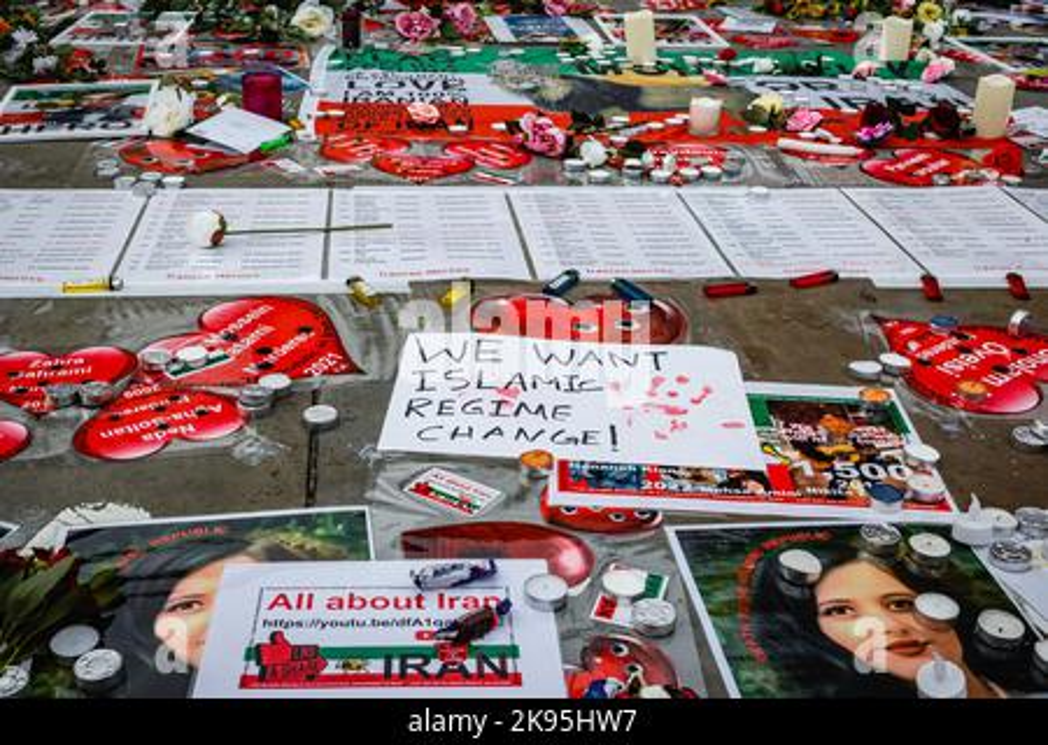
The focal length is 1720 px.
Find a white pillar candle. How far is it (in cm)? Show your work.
Location: (993, 105)
Endpoints: (988, 136), (997, 73)
Span in the image = √((997 − 988)² + (136 − 73)²) = 64 px
Actual span ≈ 11.1 cm
Depth = focal length × actual span ÷ span in the image = 1720 × 11.1 ÷ 64 = 298.3 cm
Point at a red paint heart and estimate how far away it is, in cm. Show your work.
Location: (259, 343)
Endpoints: (147, 348), (338, 338)
Span in the image = √((338 − 147)² + (348 − 338)²) = 191 px
Actual span ≈ 23.2 cm
Depth = focal length × actual span ÷ span in the image = 1720 × 23.2 ÷ 191 = 208.9 cm
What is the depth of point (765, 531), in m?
1.769
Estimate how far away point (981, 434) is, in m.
1.969
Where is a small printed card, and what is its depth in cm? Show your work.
Location: (452, 492)
Endpoints: (408, 483), (497, 501)
Span in the image = √((497 − 408)² + (501 − 483)²) = 91 px
Actual span ≈ 9.6 cm
Depth = focal length × actual span ÷ span in the image = 1720 × 9.6 ÷ 91 = 181.5 cm
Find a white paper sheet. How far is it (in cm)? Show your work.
Location: (571, 399)
Endpoints: (394, 389), (748, 413)
Span in the image = √((748 − 394)² + (413 − 389)²) = 355 px
Actual span ≈ 40.9 cm
Depth = focal length × actual span ÷ span in the image = 1720 × 40.9 ÷ 355 = 198.2 cm
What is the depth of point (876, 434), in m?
1.946
